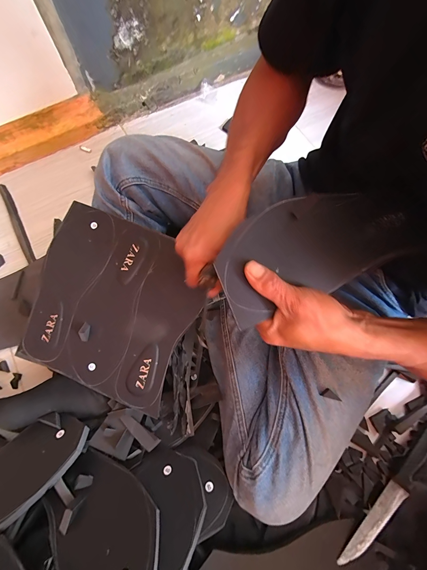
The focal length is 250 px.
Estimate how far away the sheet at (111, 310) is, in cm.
39.9
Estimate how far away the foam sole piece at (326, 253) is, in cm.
25.0
